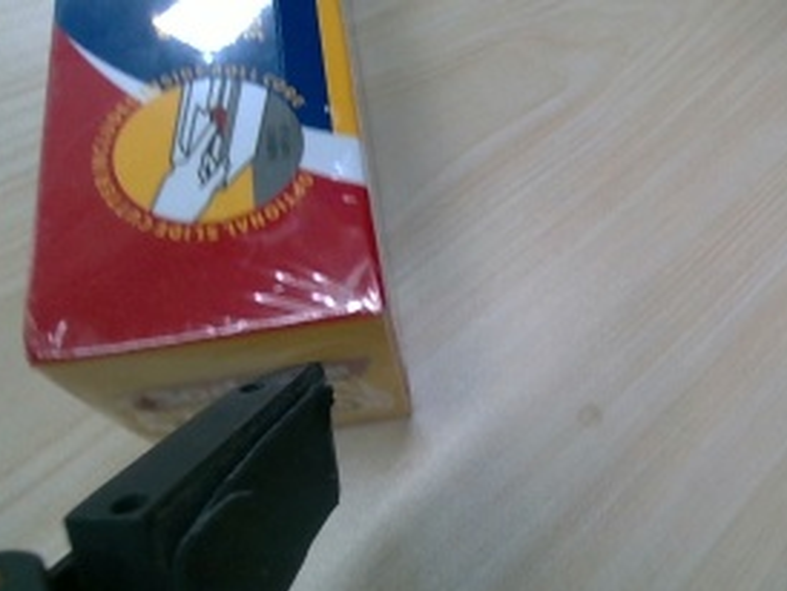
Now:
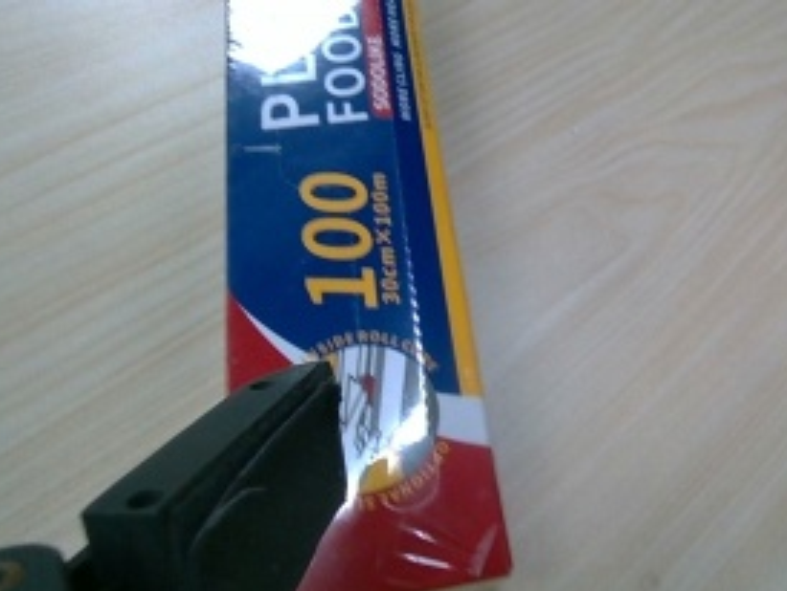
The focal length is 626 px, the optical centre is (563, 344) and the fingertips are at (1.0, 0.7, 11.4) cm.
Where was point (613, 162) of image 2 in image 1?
[549, 7]
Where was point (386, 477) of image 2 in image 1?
[235, 205]
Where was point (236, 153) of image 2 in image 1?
out of view
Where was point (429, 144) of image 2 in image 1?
out of view
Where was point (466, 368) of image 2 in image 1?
[342, 108]
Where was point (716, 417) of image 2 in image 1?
[666, 250]
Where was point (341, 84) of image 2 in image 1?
out of view
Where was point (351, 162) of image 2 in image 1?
out of view
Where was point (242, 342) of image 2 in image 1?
[69, 73]
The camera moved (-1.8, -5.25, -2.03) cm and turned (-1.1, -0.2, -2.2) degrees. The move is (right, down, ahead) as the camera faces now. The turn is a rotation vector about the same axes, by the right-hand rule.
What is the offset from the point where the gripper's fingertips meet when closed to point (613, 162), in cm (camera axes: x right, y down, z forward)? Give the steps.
Same point in image 1: (549, 7)
Lens distortion: small
Without the rotation = (549, 7) rotated by (1.1, 0.2, 2.2) degrees = (564, -9)
Disparity in y = -9 − 162 = -171 px
Pixels from centre = -9 − 344 = -353 px
Depth = (focal length × move down − pixels from centre × move ahead) ÷ disparity = (626 × (-5.25) − (-353) × (-2.03)) ÷ (-171) = (-3286.5 − 716.59) ÷ (-171) = -4003.09 ÷ (-171) = 23.4 cm
Right of the camera = (x − centre x) × depth ÷ focal length = (613 − 563) × 23.4 ÷ 626 = 1.9 cm
Down from the camera = (y − centre y) × depth ÷ focal length = (162 − 344) × 23.4 ÷ 626 = -6.8 cm
From the fingertips = (right, down, depth) − fingertips = (1.9, -6.8, 23.4) − (1.0, 0.7, 11.4) = (0.9, -7.5, 12.0) cm
Between the fingers? no
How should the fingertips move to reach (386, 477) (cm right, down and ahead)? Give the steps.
Same point in image 1: (235, 205)
Lens distortion: small
Without the rotation = (235, 205) rotated by (1.1, 0.2, 2.2) degrees = (242, 180)
Disparity in y = 180 − 477 = -297 px
Pixels from centre = 180 − 344 = -164 px
Depth = (focal length × move down − pixels from centre × move ahead) ÷ disparity = (626 × (-5.25) − (-164) × (-2.03)) ÷ (-297) = (-3286.5 − 332.92) ÷ (-297) = -3619.42 ÷ (-297) = 12.2 cm
Right of the camera = (x − centre x) × depth ÷ focal length = (386 − 563) × 12.2 ÷ 626 = -3.4 cm
Down from the camera = (y − centre y) × depth ÷ focal length = (477 − 344) × 12.2 ÷ 626 = 2.6 cm
From the fingertips = (right, down, depth) − fingertips = (-3.4, 2.6, 12.2) − (1.0, 0.7, 11.4) = (-4.4, 1.9, 0.8) cm
Between the fingers? no
